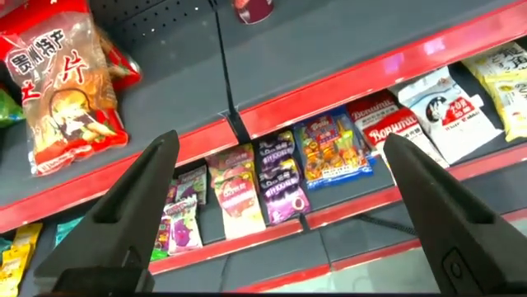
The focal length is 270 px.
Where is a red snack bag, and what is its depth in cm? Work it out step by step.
Pixel: (52, 54)
Endpoints: (22, 92), (106, 67)
Size in the image = sqrt((106 - 22)^2 + (92 - 67)^2) = 88 px
Physical size ≈ 13.8 cm
Distance = focal length * physical size / size in the image = 270 * 13.8 / 88 = 42.3 cm
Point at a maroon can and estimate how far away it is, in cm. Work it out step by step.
Pixel: (255, 13)
Endpoints: (235, 11), (271, 11)
Size in the image = 271 - 235 = 36 px
Physical size ≈ 5.7 cm
Distance = focal length * physical size / size in the image = 270 * 5.7 / 36 = 42.8 cm
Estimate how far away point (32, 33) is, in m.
0.396
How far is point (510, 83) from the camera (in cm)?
63.8
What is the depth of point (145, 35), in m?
0.542
